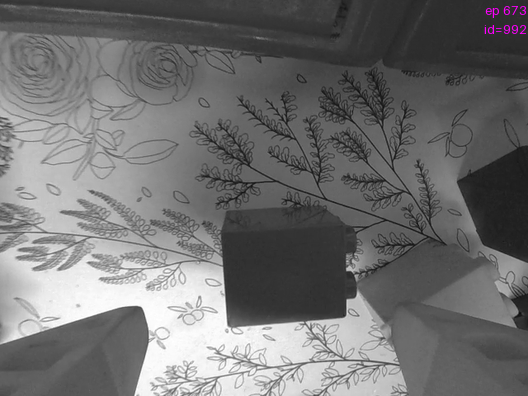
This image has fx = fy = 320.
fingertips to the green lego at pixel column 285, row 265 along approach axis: 1.1 cm
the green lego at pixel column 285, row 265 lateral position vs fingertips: right by 0.5 cm
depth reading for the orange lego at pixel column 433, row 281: 11.0 cm
